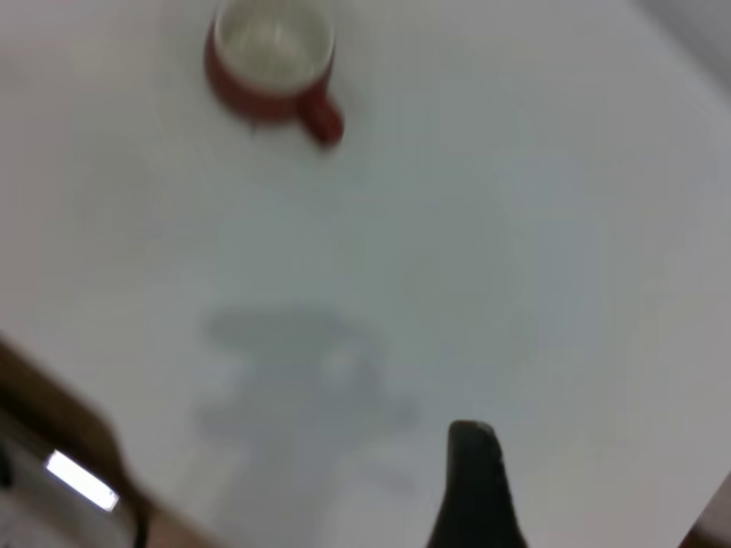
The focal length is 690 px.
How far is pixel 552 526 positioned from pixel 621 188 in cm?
29.1

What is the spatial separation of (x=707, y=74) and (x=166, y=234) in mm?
491

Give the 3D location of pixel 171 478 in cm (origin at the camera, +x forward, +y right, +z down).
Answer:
(51.5, -13.8, 14.7)

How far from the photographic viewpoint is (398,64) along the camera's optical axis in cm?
56.7

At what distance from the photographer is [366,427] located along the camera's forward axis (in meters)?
0.546

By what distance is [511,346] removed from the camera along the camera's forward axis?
57.4 centimetres

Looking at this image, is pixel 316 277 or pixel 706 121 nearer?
pixel 316 277

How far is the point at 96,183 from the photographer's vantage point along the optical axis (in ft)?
1.690

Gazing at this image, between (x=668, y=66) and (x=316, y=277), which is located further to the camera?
(x=668, y=66)

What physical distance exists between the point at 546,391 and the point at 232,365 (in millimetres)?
258

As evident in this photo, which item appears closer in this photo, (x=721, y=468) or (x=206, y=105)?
(x=206, y=105)

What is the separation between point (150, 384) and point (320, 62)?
0.866ft

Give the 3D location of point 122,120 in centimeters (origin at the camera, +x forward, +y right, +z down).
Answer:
(52.0, -17.6, -11.9)

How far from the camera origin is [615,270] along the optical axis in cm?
59.7

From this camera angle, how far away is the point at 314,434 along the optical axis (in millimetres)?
538

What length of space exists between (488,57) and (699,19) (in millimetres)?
196

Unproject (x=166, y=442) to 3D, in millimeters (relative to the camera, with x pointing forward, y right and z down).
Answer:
(515, -142, 120)

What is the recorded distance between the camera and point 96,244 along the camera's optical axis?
51.3 centimetres

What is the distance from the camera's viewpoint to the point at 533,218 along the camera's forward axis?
58.5 cm

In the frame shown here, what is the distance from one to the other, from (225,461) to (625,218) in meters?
0.388

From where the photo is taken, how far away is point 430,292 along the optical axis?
563 millimetres
